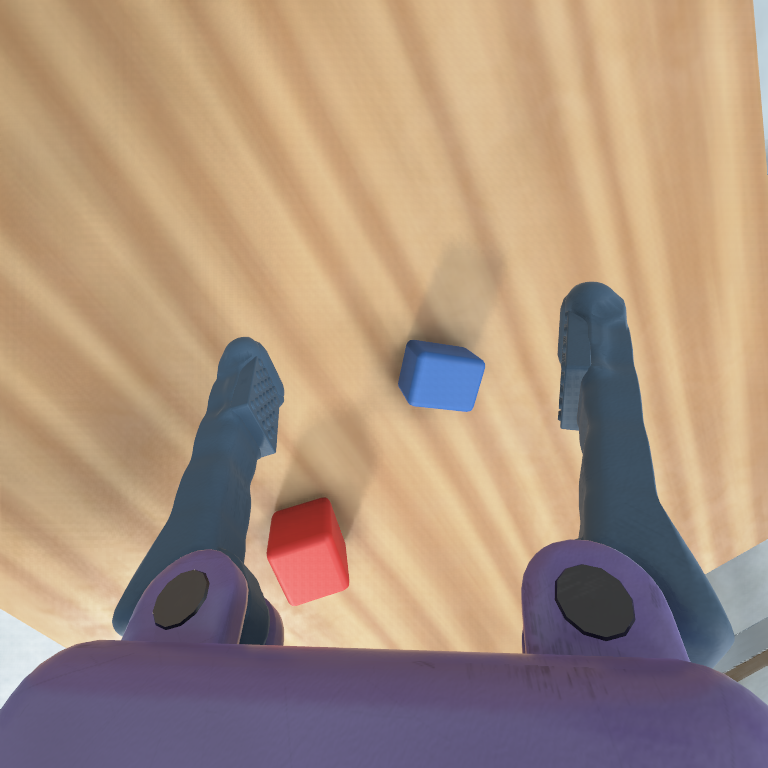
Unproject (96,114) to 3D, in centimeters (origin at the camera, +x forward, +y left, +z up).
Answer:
(20.2, 15.6, 14.6)

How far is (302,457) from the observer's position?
299mm

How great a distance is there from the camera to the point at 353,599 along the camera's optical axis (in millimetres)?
365

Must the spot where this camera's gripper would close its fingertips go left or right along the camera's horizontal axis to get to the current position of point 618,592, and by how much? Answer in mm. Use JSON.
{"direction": "right", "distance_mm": 23}

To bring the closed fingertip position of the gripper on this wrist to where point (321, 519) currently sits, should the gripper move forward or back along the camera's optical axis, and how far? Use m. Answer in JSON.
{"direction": "forward", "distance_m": 0.152}

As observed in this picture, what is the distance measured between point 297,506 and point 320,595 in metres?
0.069

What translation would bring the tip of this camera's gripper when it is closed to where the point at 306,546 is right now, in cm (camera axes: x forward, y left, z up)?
(13.5, 6.4, -13.2)

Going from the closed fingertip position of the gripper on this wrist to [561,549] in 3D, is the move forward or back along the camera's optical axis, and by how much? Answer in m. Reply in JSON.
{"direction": "back", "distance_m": 0.079}

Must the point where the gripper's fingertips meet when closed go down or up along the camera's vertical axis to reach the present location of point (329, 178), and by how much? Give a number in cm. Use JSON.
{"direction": "up", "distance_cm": 11.4}

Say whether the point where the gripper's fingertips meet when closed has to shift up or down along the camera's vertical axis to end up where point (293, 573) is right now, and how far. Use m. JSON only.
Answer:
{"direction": "down", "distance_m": 0.154}

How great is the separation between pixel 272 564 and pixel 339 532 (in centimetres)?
6.2

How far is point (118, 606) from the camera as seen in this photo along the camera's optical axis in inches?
2.66

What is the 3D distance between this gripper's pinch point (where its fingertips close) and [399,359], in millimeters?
149

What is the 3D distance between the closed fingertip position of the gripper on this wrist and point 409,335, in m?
0.146

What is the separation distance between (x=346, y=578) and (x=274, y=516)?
7.5 centimetres

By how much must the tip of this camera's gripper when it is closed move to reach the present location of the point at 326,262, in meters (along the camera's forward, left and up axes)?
(0.115, 0.047, 0.068)

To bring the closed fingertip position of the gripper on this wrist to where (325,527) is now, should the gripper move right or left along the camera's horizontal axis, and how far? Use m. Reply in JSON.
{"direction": "left", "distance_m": 0.052}

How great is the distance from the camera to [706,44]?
0.798 ft

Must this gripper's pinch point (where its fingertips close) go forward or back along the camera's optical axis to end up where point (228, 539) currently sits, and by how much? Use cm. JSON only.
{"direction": "back", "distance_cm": 5.2}

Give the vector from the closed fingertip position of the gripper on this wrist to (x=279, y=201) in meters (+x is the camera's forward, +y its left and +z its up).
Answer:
(0.097, 0.073, 0.100)
